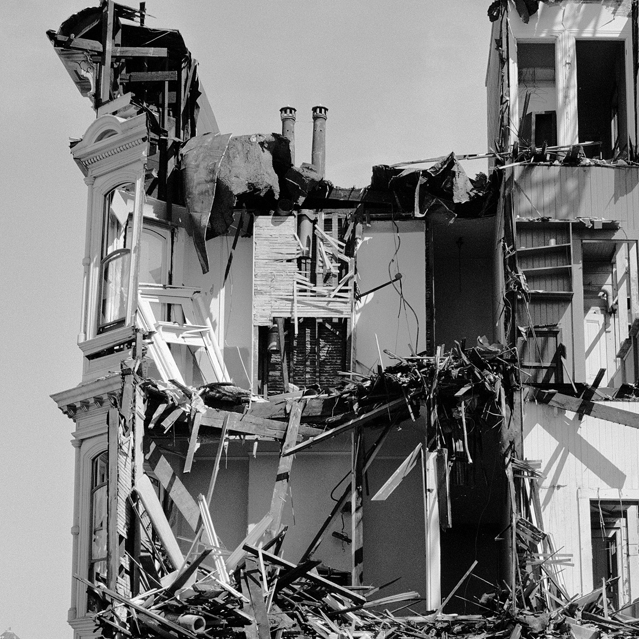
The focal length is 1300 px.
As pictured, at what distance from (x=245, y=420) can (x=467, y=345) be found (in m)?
4.41

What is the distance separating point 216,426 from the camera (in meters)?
22.0

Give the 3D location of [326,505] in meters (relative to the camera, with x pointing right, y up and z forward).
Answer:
(0.12, -3.35, 23.26)

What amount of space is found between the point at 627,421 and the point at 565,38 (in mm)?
7507

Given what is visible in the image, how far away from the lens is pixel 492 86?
26.5m

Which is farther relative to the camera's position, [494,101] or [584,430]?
[494,101]

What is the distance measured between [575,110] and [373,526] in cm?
852

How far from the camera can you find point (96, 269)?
24204mm

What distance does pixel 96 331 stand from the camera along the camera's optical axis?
23.9 metres

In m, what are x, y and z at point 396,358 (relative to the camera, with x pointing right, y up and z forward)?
(1.29, -0.65, 21.68)

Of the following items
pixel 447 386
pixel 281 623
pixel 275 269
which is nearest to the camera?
pixel 281 623

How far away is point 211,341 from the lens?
24.2m

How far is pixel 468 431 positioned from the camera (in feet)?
70.5

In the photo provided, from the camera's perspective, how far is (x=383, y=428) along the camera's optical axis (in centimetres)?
2219

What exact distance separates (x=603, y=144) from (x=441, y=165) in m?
3.28

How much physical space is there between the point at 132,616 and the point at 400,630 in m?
3.75

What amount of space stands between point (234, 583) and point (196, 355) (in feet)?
20.9

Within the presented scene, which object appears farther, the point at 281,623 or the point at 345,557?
the point at 345,557

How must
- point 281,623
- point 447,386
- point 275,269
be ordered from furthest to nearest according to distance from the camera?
point 275,269
point 447,386
point 281,623

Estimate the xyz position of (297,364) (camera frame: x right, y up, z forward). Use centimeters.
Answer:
(-41, -85, 2434)

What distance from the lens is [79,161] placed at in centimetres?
2526

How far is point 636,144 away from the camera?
2334cm

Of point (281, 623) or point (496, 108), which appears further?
point (496, 108)
